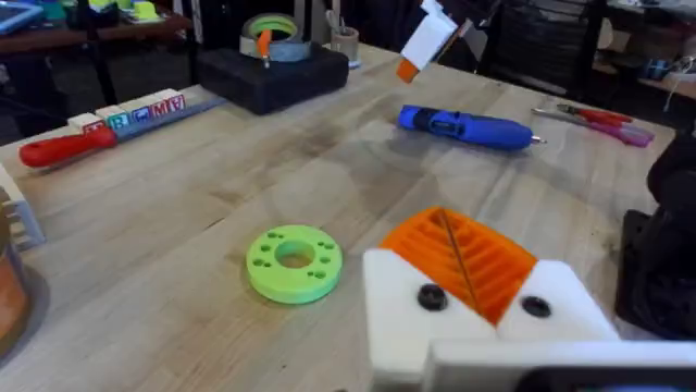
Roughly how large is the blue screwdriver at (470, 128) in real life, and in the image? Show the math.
Real size ≈ 24.6 cm
Edges: (399, 117), (545, 141)
Size in the image = √((545 - 399)² + (141 - 117)²) = 148 px
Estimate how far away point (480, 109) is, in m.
0.756
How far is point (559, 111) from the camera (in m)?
0.769
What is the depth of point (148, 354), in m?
0.299
